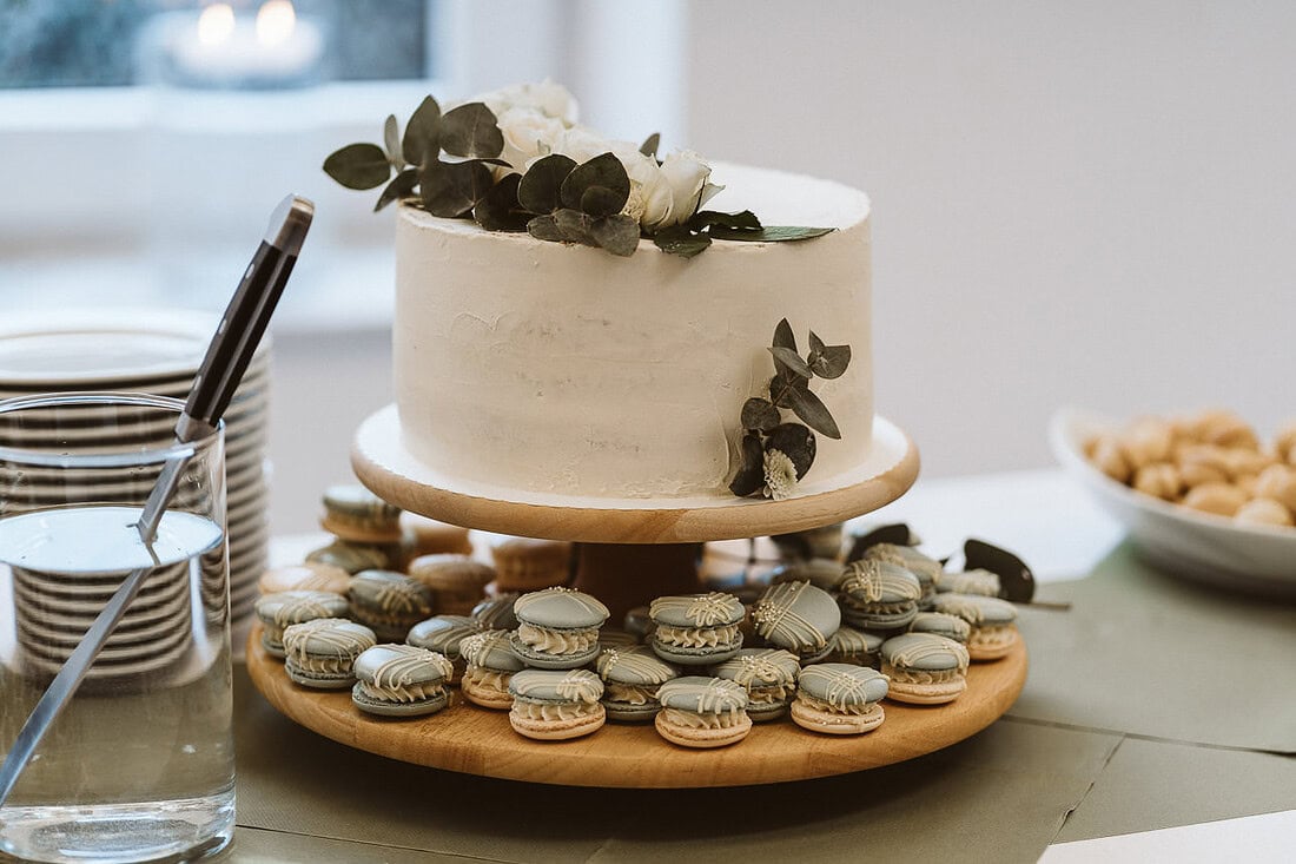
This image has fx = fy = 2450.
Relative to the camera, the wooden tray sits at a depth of 116cm.
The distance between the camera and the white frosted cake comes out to 118cm.
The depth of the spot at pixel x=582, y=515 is 117cm.
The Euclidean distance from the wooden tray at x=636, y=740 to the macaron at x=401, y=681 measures 12cm.
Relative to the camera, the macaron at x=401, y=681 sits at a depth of 116cm.
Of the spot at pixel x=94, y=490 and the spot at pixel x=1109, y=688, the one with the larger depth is the spot at pixel x=1109, y=688.
